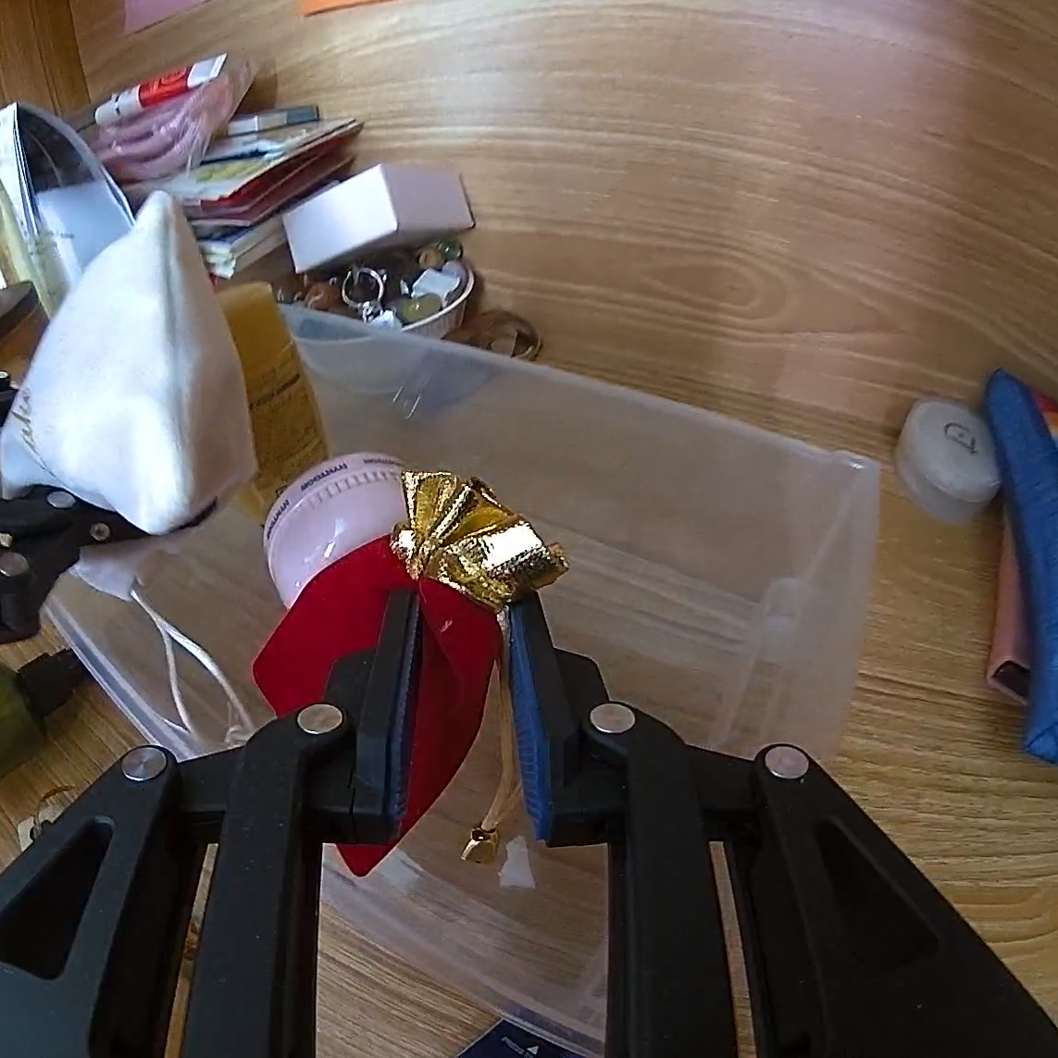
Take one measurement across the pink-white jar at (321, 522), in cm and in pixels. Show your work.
True span ≈ 4.5 cm
Endpoints: (267, 562), (400, 464)
Span in the image = √((400 − 267)² + (562 − 464)²) = 165 px
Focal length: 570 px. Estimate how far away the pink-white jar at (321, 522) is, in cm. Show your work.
Distance = focal length × true span / span in the image = 570 × 4.5 / 165 = 15.5 cm
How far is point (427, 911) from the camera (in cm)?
13.1
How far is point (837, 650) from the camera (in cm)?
10.1
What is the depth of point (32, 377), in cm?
11.3
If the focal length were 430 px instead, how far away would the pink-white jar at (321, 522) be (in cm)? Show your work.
Distance = focal length × true span / span in the image = 430 × 4.5 / 165 = 11.7 cm
